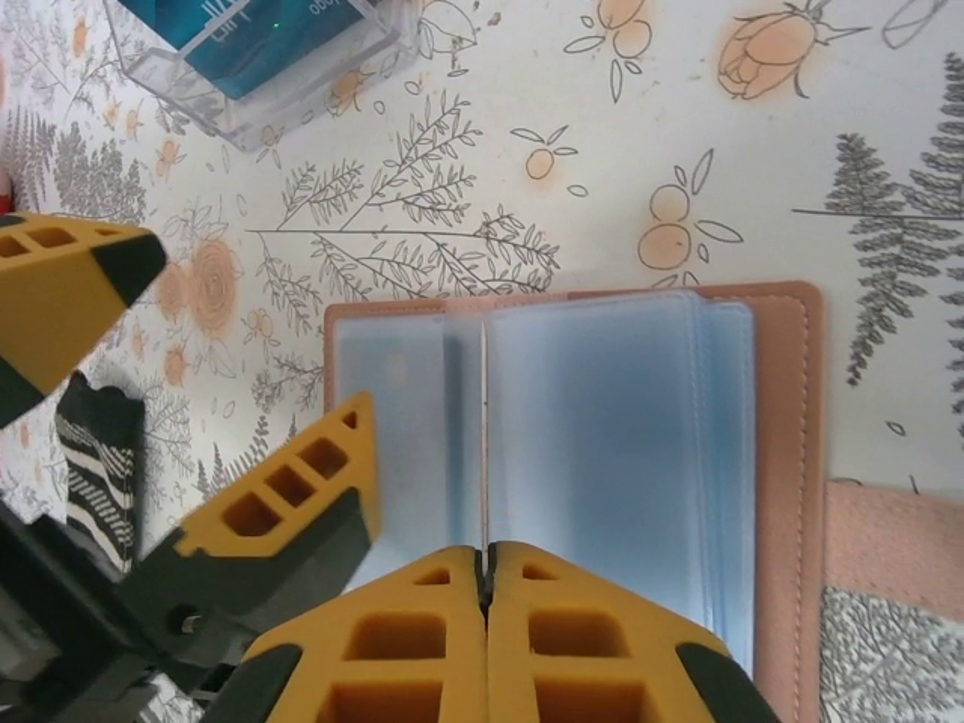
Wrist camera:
Which half of the frame is the better place to drop a tool that must not touch the part of the open card holder at column 784, row 452, left or right?
(a) left (b) right
a
To move the open card holder at column 784, row 452 closer to the middle of the picture, which way would it have to go, right or left?
(a) left (b) right
a
